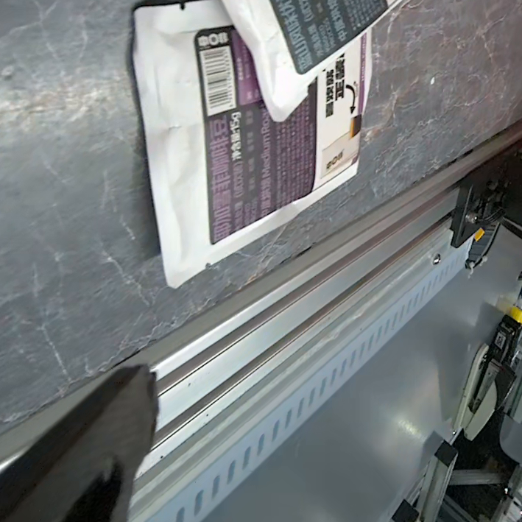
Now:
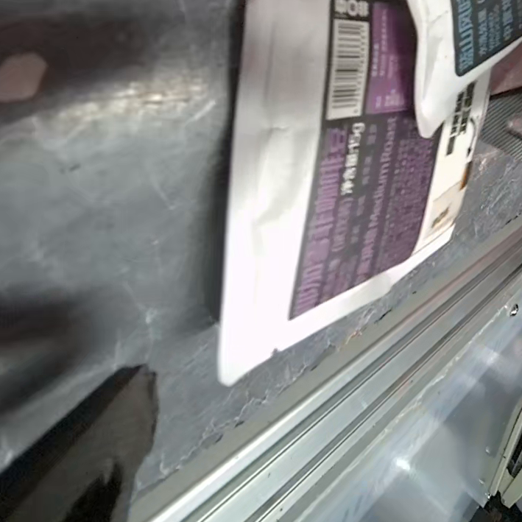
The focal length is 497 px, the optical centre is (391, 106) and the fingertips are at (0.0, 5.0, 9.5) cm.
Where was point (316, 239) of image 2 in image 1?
[219, 191]
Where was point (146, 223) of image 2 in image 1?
[45, 192]
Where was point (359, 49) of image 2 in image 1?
[224, 65]
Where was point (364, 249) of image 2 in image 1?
[263, 192]
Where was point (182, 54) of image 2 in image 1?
[54, 78]
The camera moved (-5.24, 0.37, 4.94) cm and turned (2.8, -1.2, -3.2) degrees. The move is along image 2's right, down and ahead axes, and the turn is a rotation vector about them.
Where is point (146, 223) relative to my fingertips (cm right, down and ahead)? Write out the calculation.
Match in image 1: (45, 192)
Lens distortion: small
With the camera's turn undone = (45, 192) rotated by (-2.8, 1.2, 3.2) degrees = (52, 197)
Parallax in x = 52 - 146 = -94 px
Pixels from centre = 52 - 391 = -339 px
Depth = (focal length * move right - pixels from centre * move ahead) / parallax = (497 * (-5.24) - (-339) * 4.94) / (-94) = (-2604.28 - (-1674.66)) / (-94) = -929.62 / (-94) = 9.9 cm
Right of the camera = (x - centre x) * depth / focal length = (146 - 391) * 9.9 / 497 = -4.9 cm
Down from the camera = (y - centre y) * depth / focal length = (223 - 106) * 9.9 / 497 = 2.3 cm
Offset = (right, down, depth) - fingertips = (-4.9, 2.3, 9.9) - (0.0, 5.0, 9.5) = (-4.9, -2.7, 0.4) cm
Would closing now pinch that exact spot? no
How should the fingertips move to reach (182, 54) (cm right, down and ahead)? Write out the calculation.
Match in image 1: (54, 78)
Lens distortion: small
With the camera's turn undone = (54, 78) rotated by (-2.8, 1.2, 3.2) degrees = (71, 84)
Parallax in x = 71 - 182 = -111 px
Pixels from centre = 71 - 391 = -320 px
Depth = (focal length * move right - pixels from centre * move ahead) / parallax = (497 * (-5.24) - (-320) * 4.94) / (-111) = (-2604.28 - (-1580.8)) / (-111) = -1023.48 / (-111) = 9.2 cm
Right of the camera = (x - centre x) * depth / focal length = (182 - 391) * 9.2 / 497 = -3.9 cm
Down from the camera = (y - centre y) * depth / focal length = (54 - 106) * 9.2 / 497 = -1.0 cm
Offset = (right, down, depth) - fingertips = (-3.9, -1.0, 9.2) - (0.0, 5.0, 9.5) = (-3.9, -6.0, -0.3) cm
Would closing now pinch that exact spot? no
